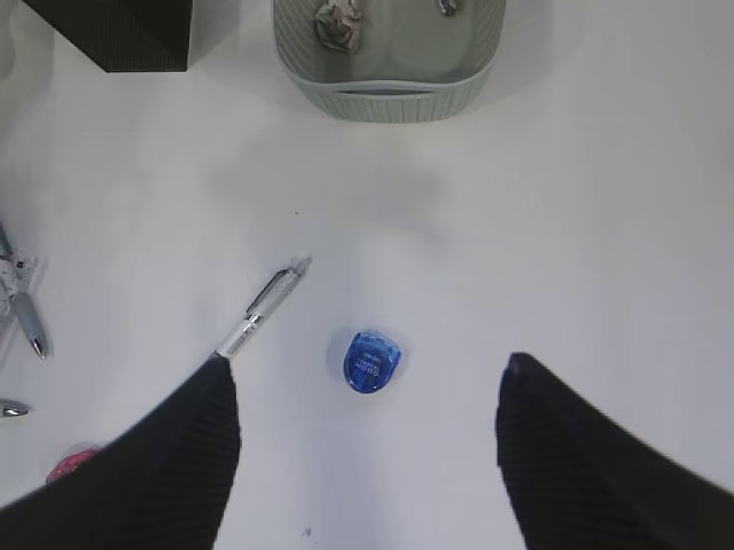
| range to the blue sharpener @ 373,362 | 40.0 cm. |
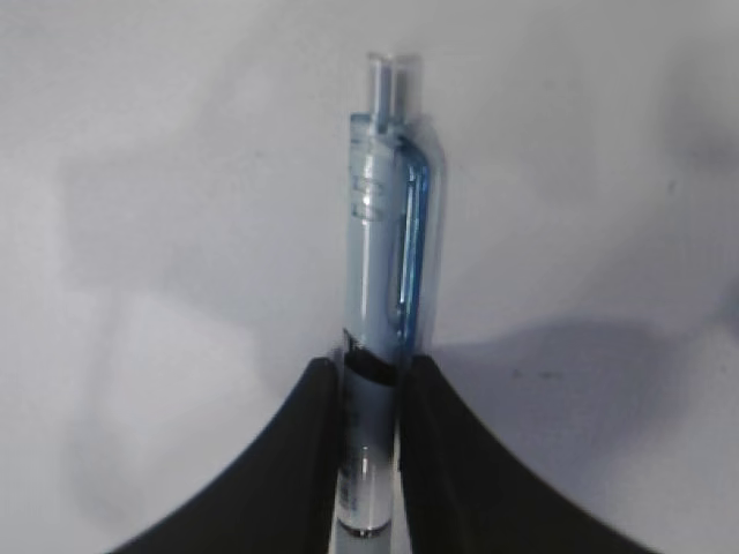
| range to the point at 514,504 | 6.9 cm. |
